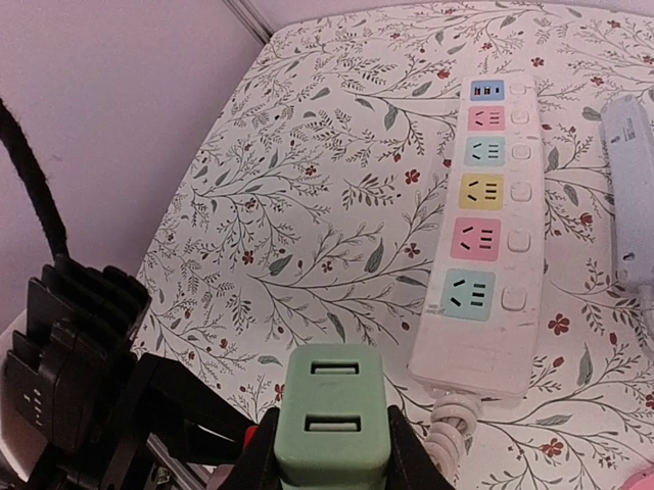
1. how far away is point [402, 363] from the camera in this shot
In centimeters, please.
27.6 centimeters
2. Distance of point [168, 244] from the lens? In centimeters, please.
50.1 centimeters
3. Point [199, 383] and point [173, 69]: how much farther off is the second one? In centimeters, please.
39.1 centimeters
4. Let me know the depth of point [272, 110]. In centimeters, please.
49.9 centimeters
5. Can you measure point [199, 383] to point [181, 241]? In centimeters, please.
38.9 centimeters
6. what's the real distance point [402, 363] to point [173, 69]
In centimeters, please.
58.9 centimeters
